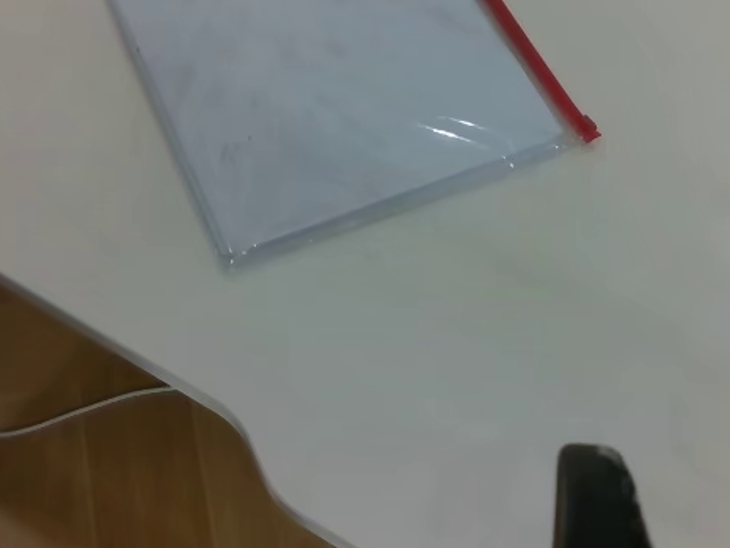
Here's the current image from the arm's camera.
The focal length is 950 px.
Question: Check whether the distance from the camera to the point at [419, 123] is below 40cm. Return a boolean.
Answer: False

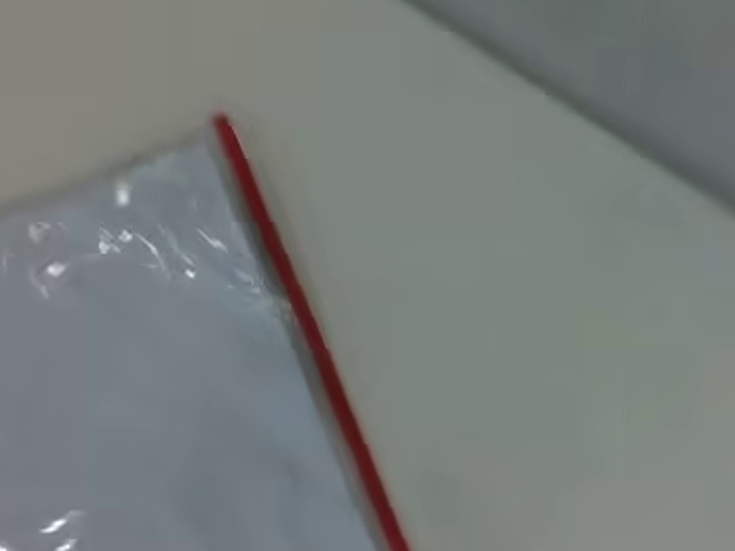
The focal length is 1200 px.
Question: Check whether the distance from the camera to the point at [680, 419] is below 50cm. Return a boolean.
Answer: False

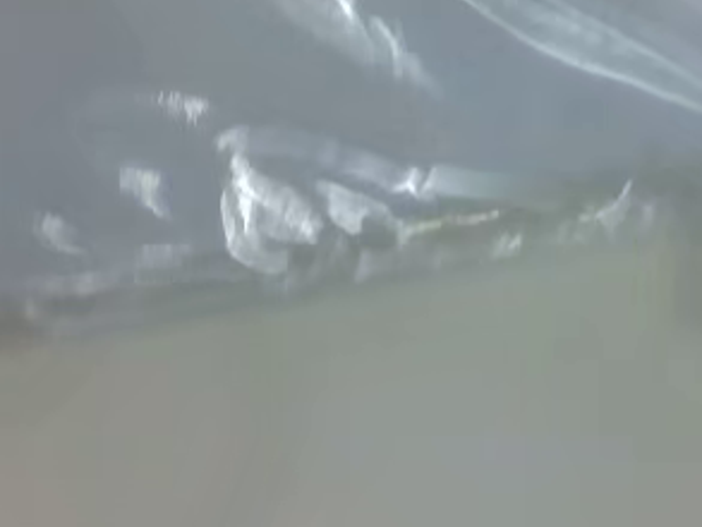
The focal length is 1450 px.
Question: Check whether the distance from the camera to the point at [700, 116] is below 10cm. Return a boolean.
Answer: False

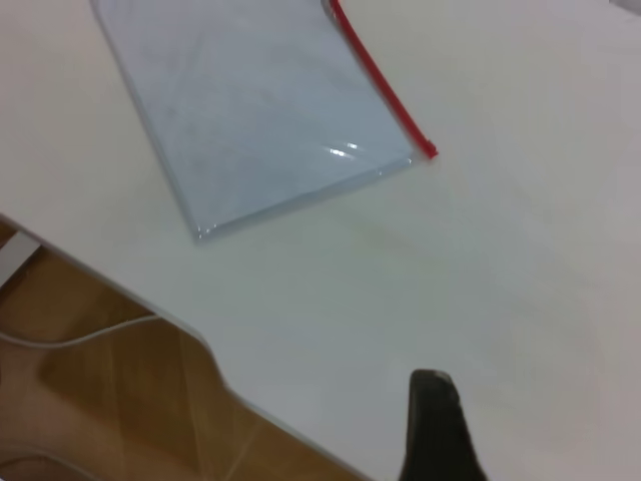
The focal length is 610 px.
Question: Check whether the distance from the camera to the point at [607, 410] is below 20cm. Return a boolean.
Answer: False

